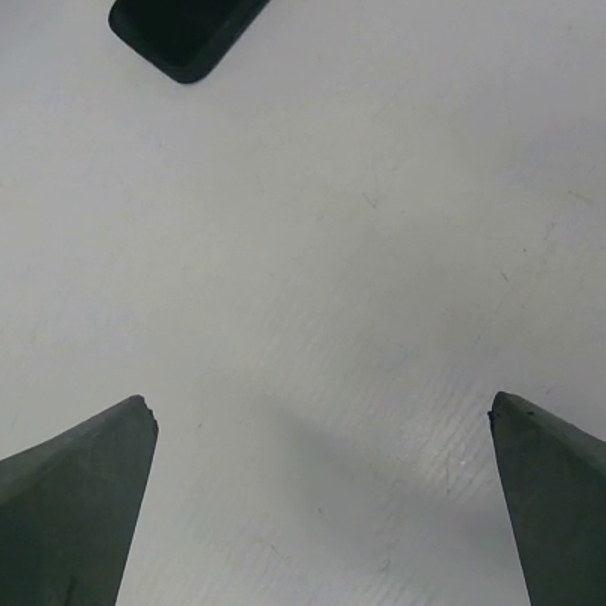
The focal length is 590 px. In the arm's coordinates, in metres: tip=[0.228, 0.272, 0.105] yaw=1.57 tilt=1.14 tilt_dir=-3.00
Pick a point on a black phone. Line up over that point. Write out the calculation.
Black phone: at (195, 18)
Going straight down, the gripper lands at: (396, 437)
Offset right in the image ≈ -0.095 m
Offset up in the image ≈ 0.216 m
Image right, in the arm's axes = (cos(yaw), sin(yaw)) = (cos(1.57), sin(1.57)) = (0.001, 1.000)
Image up, in the arm's axes = (-sin(yaw), cos(yaw)) = (-1.000, 0.001)
Move = offset right · image right + offset up · image up = -0.095 · (0.001, 1.000) + 0.216 · (-1.000, 0.001) = (-0.216, -0.095) m
Goal = tip + move = (0.228, 0.272) + (-0.216, -0.095) = (0.012, 0.177) m
Length of the move = √((-0.216)² + (-0.095)²) = 0.236 m
Already lined up (within 0.02 m)? 0.236 ≥ 0.02, so no
